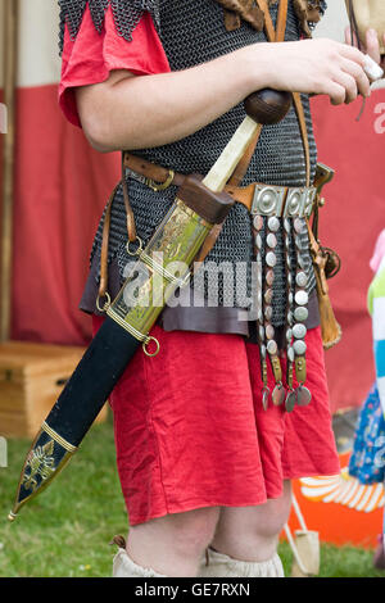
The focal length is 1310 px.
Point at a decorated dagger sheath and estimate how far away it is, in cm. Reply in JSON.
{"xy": [122, 331], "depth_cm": 188.4}
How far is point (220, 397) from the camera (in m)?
1.854
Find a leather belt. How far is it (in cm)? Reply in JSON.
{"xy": [241, 195], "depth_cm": 187.6}
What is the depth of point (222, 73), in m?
1.776
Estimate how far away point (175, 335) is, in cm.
186.8
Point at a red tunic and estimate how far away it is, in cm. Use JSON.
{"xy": [198, 371], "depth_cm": 186.1}
